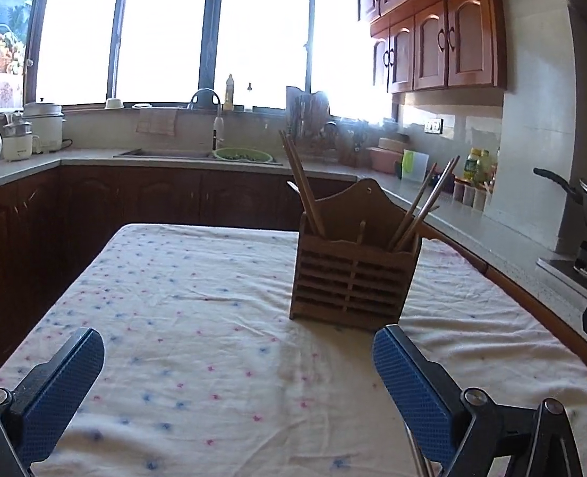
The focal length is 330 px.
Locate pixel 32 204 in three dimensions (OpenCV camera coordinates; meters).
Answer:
(-1.053, -0.141, 1.026)

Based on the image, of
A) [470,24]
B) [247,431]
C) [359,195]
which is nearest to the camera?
[247,431]

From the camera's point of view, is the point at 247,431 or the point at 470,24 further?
the point at 470,24

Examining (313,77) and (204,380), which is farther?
(313,77)

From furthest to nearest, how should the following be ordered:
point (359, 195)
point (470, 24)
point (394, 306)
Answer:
1. point (470, 24)
2. point (359, 195)
3. point (394, 306)

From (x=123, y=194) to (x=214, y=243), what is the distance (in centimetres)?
95.8

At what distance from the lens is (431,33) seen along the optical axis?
118.4 centimetres

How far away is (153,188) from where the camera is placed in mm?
1349

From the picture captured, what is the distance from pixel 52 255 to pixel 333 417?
149.8 cm

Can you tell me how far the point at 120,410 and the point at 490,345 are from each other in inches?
18.01

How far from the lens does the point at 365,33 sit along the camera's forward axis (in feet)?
6.007

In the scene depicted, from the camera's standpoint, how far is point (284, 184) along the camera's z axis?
1447 millimetres

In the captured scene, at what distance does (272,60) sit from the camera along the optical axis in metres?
1.905

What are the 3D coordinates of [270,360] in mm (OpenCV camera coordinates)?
(-21, 128, 328)

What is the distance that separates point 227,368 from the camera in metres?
0.304

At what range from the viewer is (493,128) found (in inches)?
48.06

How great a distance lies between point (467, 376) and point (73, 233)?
1638 millimetres

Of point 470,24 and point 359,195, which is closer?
point 359,195

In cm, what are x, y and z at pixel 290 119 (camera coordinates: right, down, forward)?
(-0.3, -64.3, 170.9)

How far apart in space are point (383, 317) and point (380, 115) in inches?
78.53

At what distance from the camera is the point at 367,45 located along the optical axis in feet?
6.117

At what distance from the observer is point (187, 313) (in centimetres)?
38.5

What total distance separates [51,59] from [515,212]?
2.737 m
